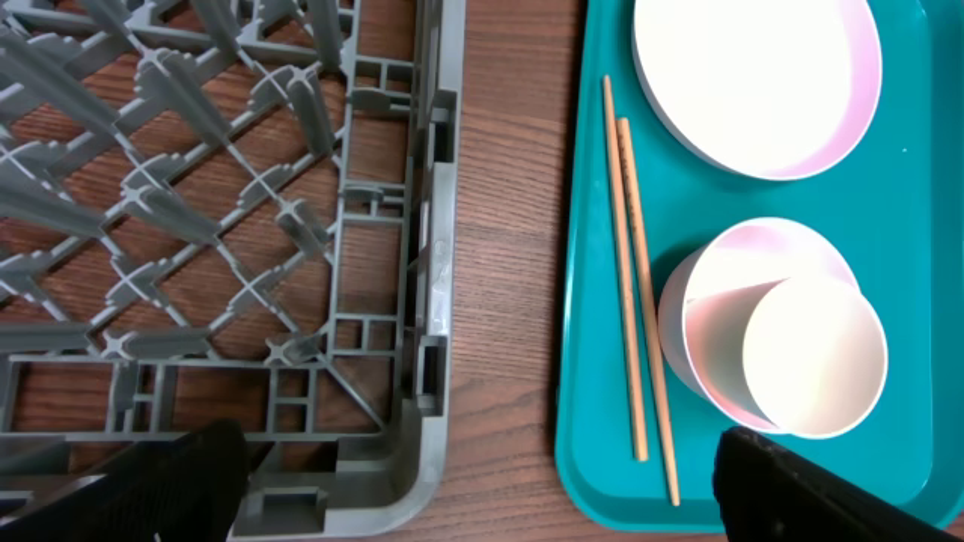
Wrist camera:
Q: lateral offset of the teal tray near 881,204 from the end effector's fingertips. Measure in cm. 29.2 cm right
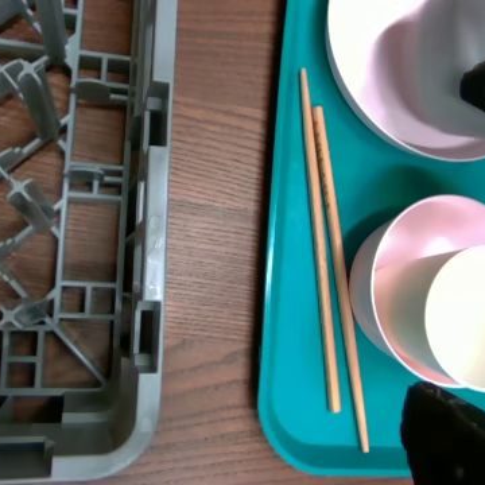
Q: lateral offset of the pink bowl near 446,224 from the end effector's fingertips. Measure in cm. 17.1 cm right
